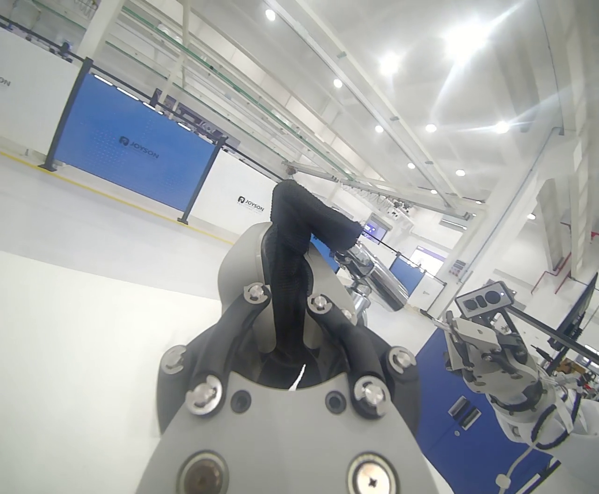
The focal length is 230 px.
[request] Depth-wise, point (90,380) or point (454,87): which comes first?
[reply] point (90,380)
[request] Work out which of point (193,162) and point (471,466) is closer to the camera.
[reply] point (471,466)
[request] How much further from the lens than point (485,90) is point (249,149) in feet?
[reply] approximately 8.9 ft
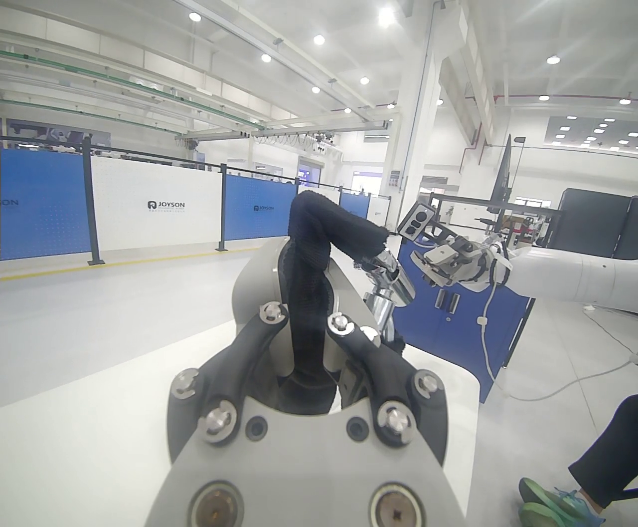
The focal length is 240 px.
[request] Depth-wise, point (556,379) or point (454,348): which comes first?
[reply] point (454,348)
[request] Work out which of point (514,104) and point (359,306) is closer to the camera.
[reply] point (359,306)
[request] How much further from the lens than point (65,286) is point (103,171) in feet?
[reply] approximately 1.0 ft
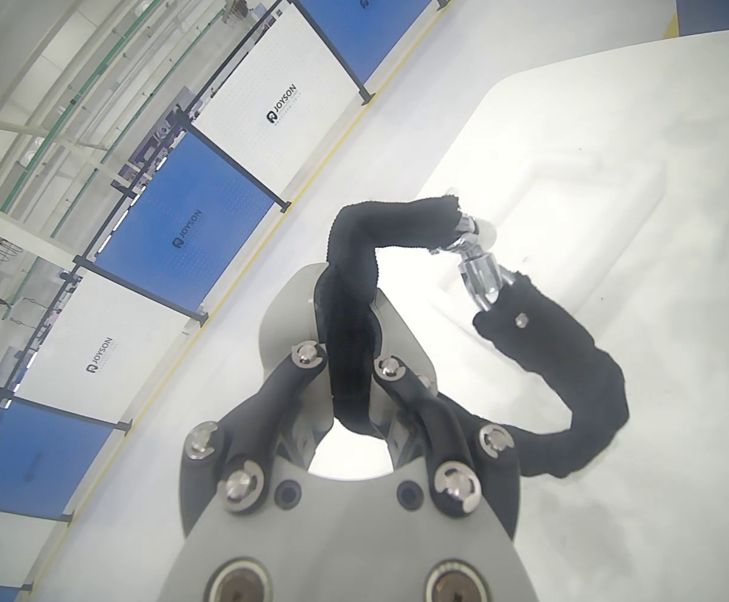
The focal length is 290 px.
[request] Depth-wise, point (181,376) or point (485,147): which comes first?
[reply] point (485,147)
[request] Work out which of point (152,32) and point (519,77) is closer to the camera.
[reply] point (519,77)
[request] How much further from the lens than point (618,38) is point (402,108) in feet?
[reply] approximately 3.7 ft
